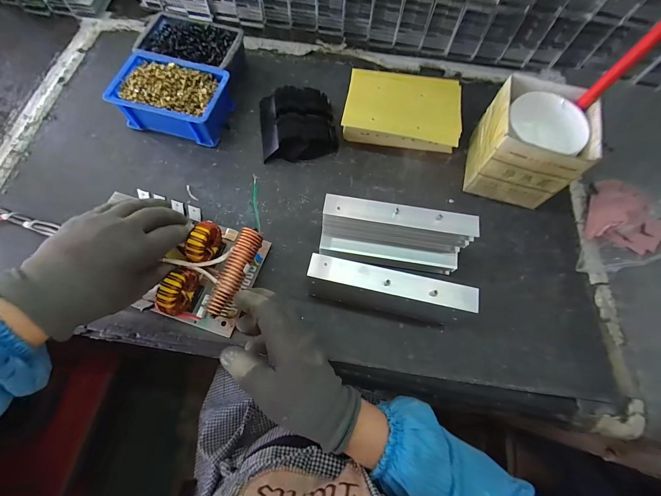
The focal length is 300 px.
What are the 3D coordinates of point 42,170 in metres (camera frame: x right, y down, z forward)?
(-0.414, -0.111, 0.429)

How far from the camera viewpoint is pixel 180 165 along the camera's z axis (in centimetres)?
44.1

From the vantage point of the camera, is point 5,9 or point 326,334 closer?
point 326,334

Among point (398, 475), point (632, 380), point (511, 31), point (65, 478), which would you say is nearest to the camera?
point (398, 475)

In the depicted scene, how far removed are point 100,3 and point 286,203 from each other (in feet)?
1.869

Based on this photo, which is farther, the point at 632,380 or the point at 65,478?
the point at 65,478

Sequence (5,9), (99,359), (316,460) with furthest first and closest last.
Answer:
(99,359), (5,9), (316,460)

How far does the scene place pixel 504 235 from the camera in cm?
43.3

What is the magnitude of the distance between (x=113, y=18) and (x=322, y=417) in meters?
0.782

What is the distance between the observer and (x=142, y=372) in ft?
3.168

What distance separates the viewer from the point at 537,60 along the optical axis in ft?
1.912

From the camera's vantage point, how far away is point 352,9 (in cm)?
52.7

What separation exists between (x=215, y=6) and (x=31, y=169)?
0.418 m

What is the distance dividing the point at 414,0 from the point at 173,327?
617mm

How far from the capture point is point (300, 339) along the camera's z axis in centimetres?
28.0

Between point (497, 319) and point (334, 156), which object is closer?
point (497, 319)

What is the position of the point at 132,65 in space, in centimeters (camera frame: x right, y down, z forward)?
(-29.2, -26.9, 44.0)

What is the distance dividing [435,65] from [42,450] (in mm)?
1291

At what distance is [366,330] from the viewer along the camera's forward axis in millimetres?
361

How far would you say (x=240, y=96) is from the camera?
501 mm

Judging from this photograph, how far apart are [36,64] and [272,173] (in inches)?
18.55

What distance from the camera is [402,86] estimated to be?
1.500ft

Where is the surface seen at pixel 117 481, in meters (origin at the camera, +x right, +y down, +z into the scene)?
(-0.635, 0.695, 0.888)
